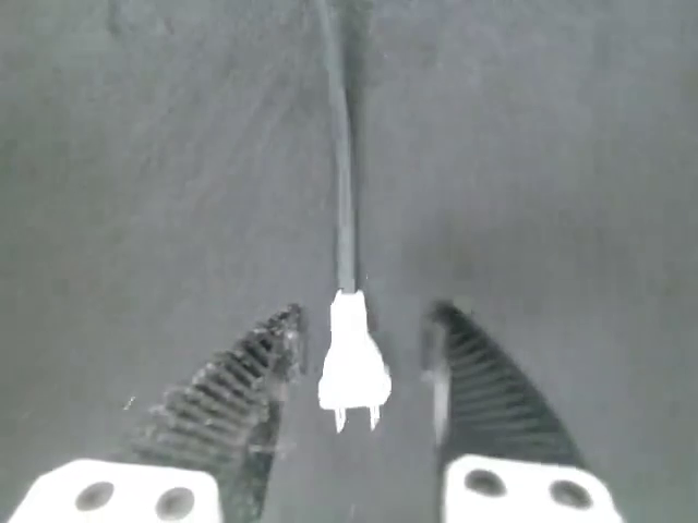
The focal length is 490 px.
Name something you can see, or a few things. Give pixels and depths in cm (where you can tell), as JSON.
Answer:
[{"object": "worktop", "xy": [132, 163], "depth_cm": 15.0}, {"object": "two-prong plug", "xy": [354, 372]}]

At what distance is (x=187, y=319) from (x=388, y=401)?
0.267 ft

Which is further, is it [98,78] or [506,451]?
[98,78]

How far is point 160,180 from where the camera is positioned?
0.152 m

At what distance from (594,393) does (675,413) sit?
34 millimetres

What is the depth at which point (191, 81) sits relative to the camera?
0.138m

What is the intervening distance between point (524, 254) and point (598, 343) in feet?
0.154

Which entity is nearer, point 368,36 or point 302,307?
point 368,36

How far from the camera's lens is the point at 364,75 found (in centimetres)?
13.7

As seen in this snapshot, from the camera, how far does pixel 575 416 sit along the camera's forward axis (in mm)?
191

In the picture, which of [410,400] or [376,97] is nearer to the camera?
[376,97]

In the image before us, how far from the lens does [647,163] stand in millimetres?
146

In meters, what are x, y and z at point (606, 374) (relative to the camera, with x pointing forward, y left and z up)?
(0.182, -0.096, -0.044)

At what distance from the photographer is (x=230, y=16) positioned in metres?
0.131

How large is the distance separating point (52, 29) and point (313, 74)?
0.231 ft

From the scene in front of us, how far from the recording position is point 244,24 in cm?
13.2

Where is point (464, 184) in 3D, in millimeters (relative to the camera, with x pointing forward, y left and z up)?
(151, -37, 21)

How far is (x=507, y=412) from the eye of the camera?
0.090 m
